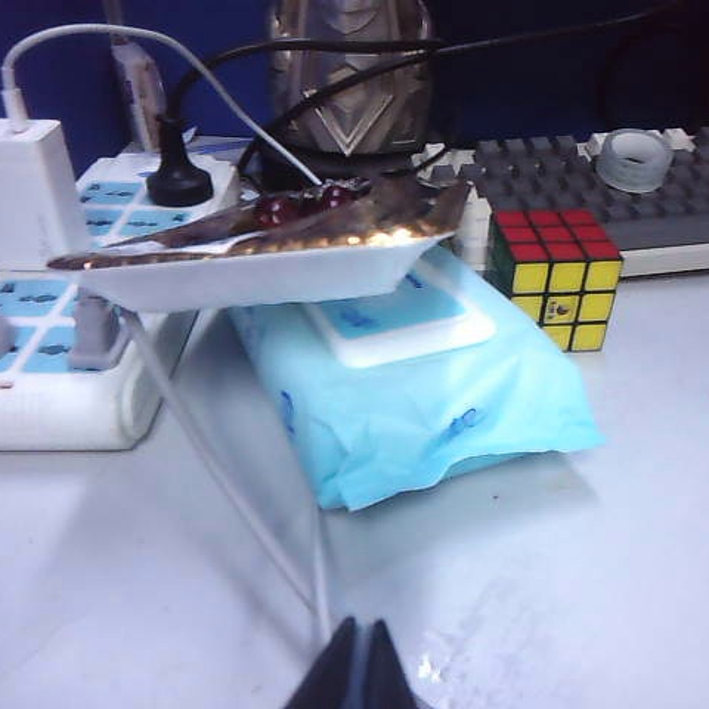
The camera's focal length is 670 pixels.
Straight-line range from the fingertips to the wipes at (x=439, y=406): 15.4cm.
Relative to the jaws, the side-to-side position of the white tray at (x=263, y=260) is 4.4cm left.
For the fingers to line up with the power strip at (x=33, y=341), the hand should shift 16.7cm left.
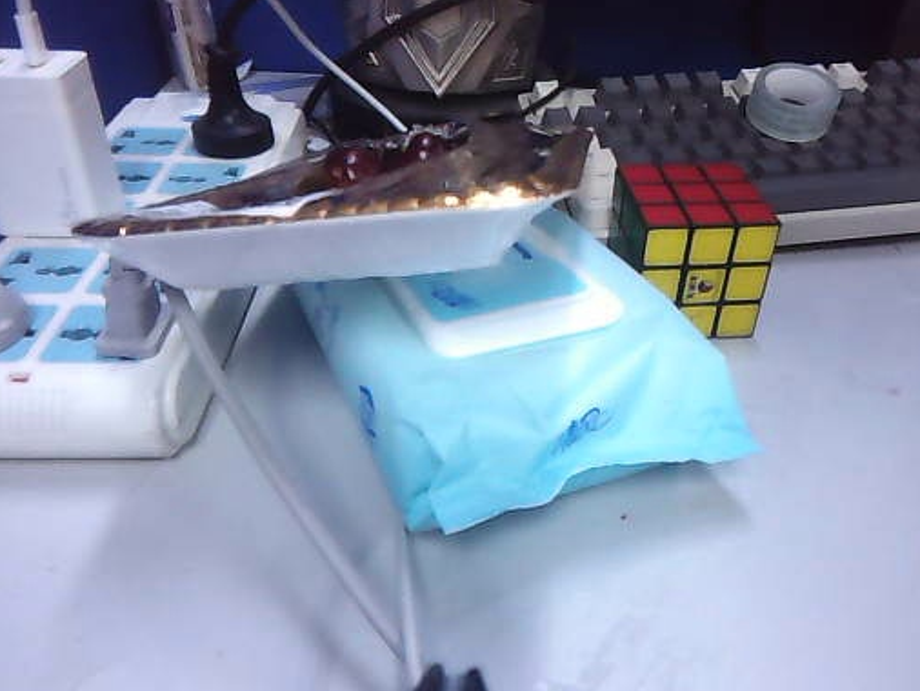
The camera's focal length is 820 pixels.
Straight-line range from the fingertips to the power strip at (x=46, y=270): 30.2cm.
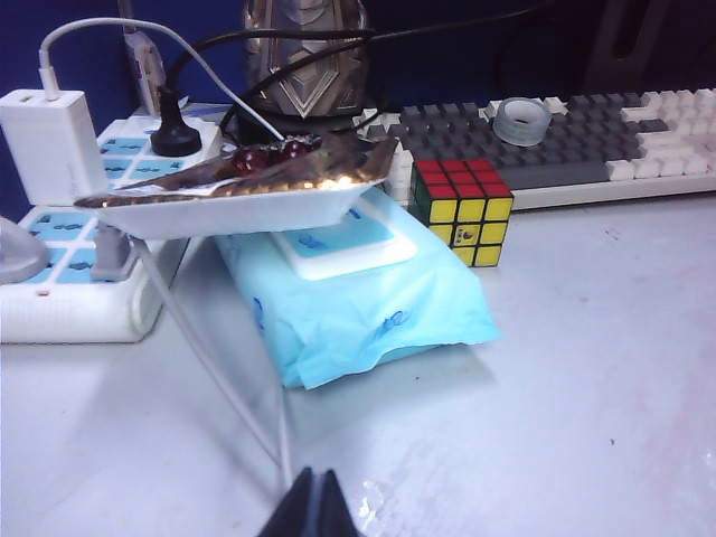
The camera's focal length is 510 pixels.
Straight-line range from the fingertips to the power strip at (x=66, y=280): 24.5cm.
